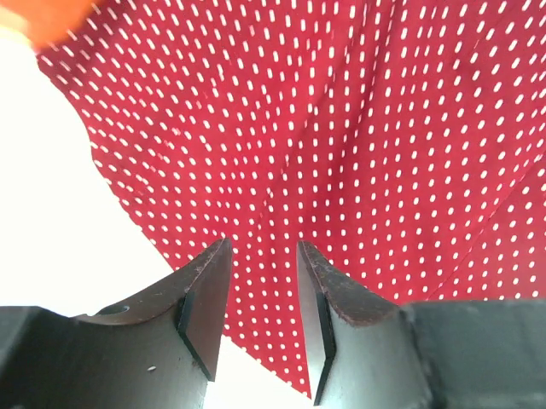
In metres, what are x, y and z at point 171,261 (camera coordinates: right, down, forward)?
(-0.091, 0.045, 0.290)

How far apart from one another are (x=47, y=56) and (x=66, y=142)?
7.8 centimetres

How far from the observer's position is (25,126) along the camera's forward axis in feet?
0.985

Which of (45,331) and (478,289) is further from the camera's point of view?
(478,289)

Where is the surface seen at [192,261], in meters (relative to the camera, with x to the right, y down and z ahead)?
(-0.029, 0.018, 0.115)

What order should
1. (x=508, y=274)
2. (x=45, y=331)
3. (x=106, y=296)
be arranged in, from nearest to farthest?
(x=45, y=331), (x=508, y=274), (x=106, y=296)

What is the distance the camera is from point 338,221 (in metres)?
0.264

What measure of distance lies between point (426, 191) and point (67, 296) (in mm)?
333

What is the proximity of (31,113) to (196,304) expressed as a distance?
31.1 cm

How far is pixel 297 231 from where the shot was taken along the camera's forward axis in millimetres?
270

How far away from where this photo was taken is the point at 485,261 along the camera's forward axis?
10.32 inches

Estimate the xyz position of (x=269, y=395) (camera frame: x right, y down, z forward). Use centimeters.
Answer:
(-0.6, 17.0, 30.2)

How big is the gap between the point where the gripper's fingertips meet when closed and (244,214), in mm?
130

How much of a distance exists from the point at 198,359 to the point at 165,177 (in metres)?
0.210

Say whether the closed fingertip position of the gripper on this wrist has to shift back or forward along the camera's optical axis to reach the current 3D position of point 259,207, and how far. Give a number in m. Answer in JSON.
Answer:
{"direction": "forward", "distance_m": 0.125}

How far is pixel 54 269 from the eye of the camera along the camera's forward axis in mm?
312

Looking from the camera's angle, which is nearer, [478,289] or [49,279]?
[478,289]

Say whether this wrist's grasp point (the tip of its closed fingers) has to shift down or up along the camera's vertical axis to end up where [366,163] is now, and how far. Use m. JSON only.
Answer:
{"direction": "up", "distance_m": 0.052}

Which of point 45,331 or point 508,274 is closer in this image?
point 45,331

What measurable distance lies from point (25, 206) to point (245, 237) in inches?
8.37

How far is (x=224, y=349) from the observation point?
29.9 centimetres

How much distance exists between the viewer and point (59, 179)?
302 mm

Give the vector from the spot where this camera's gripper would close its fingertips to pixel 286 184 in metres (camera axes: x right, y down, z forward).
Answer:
(0.014, -0.036, 0.117)

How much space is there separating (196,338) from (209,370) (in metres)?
0.024

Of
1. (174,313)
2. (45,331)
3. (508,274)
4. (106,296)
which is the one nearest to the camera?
(45,331)

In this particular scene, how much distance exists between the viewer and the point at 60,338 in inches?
1.55

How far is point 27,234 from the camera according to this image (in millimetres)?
311
